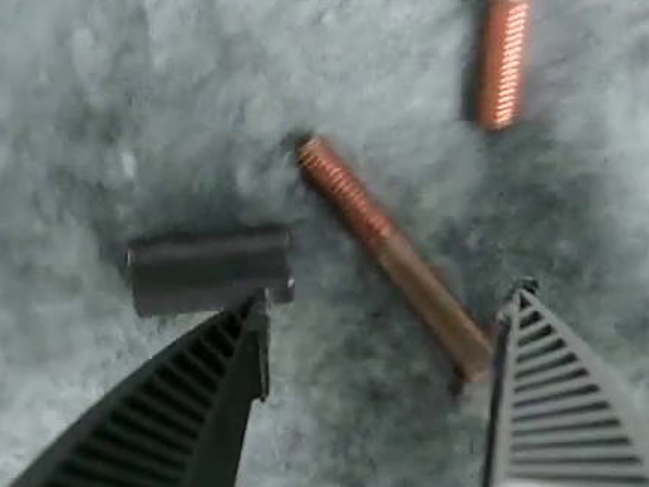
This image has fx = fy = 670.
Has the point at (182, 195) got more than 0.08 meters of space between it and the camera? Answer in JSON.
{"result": true}

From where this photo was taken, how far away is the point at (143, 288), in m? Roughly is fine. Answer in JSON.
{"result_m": 0.14}

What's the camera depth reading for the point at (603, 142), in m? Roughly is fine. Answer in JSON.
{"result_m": 0.16}

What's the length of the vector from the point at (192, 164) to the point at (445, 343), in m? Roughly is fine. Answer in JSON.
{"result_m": 0.07}

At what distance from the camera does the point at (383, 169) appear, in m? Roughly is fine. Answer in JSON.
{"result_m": 0.15}

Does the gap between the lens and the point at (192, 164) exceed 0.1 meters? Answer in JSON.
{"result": true}

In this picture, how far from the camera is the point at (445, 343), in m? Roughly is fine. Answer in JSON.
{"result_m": 0.16}

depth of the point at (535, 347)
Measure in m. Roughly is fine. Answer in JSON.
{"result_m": 0.10}

